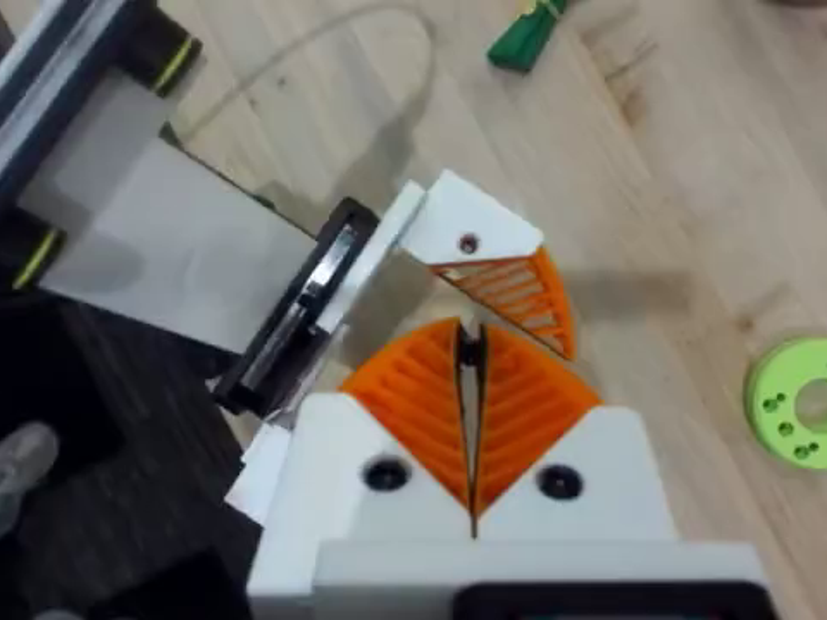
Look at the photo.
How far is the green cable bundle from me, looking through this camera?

The green cable bundle lies at roughly 42.5 centimeters from the camera.

